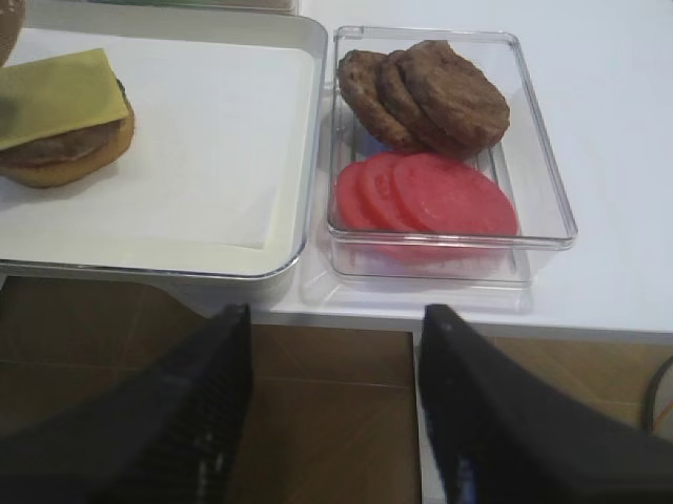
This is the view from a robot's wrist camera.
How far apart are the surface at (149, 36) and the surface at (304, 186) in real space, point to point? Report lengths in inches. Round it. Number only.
9
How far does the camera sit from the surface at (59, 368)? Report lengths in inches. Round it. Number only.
43
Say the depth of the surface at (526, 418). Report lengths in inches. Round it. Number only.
3
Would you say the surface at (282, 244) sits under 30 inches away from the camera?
Yes
